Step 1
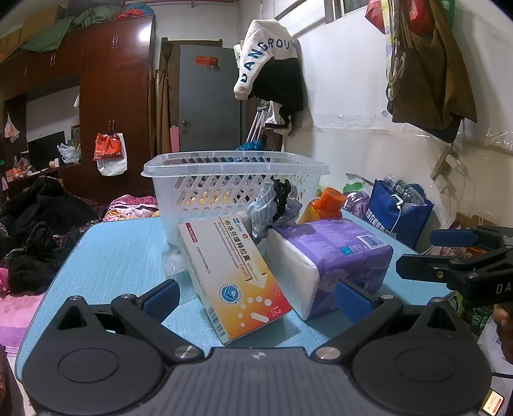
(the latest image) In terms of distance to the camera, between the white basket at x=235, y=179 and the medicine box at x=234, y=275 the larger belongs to the white basket.
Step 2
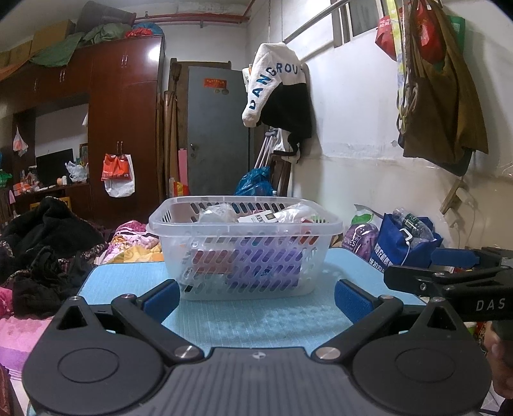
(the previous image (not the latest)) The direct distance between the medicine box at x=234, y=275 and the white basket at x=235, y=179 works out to 15 centimeters.
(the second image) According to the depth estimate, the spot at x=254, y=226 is 30 centimeters from the camera.
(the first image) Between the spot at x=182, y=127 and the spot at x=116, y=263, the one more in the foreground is the spot at x=116, y=263.
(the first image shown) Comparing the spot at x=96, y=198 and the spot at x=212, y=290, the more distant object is the spot at x=96, y=198.
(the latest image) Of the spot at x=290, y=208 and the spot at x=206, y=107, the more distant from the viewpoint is the spot at x=206, y=107.
